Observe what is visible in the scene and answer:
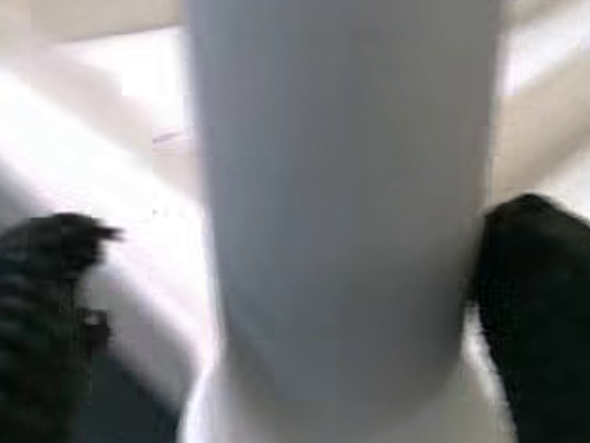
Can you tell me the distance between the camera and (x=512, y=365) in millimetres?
90

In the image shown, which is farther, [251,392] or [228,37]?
[251,392]

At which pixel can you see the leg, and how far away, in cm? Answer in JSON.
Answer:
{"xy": [338, 77], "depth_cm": 6.8}

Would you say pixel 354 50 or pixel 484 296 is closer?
pixel 354 50

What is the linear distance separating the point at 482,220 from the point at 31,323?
5.0 cm

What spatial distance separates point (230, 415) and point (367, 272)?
0.034 meters

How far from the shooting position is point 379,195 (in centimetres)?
7.5

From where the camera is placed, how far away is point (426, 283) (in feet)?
0.274

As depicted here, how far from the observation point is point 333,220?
76 mm

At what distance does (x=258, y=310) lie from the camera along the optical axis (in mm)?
86

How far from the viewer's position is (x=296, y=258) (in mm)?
79

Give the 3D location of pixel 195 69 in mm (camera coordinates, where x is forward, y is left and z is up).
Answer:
(74, 10, 14)

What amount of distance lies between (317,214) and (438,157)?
12mm

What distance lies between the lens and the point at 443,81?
7.1 centimetres

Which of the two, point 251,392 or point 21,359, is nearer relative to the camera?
point 21,359

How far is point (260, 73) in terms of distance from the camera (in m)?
0.069

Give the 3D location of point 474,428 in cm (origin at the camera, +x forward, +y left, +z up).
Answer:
(10.2, -2.3, -2.7)

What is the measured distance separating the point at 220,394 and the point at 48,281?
0.109 feet
